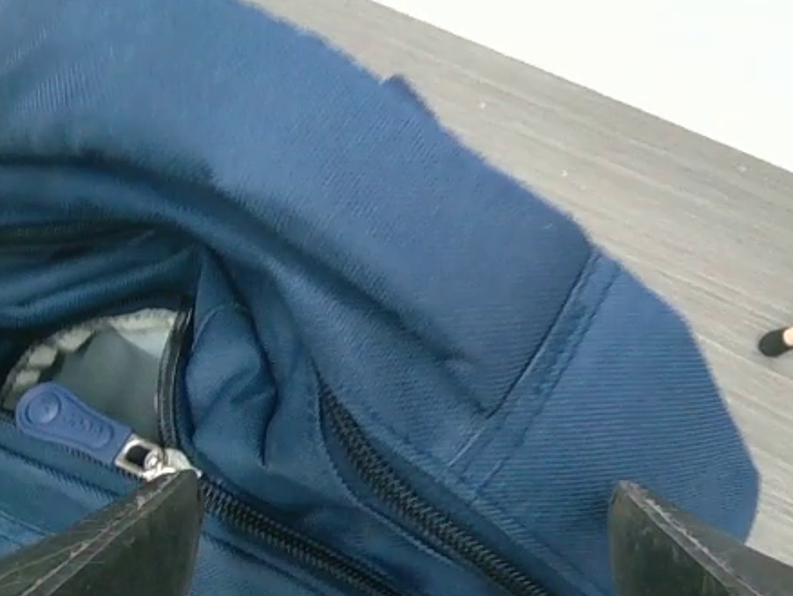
(1) would 5.2 inches of forward travel leave the gripper short of the bag at (x=85, y=261)
Reply YES or NO.
Solution: NO
(2) For this frame, decide whether the end effector is aligned with the bag at (x=85, y=261) to within 2 inches. Reply YES or NO.
Solution: NO
(3) In which direction and by how much should the end effector translate sideways to align with the zip at (x=458, y=546), in inches?
Solution: 0.5 right
